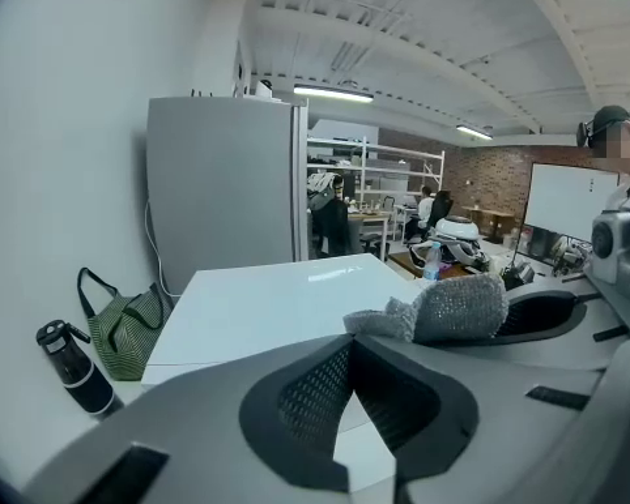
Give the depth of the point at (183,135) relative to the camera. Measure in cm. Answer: 54.5 cm
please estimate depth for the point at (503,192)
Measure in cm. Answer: 287.2 cm
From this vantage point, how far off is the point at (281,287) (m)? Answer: 0.458 m
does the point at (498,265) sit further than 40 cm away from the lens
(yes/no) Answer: Yes
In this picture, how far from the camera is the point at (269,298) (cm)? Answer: 41.7 cm
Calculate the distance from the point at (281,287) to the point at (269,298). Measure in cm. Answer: 4.7 cm
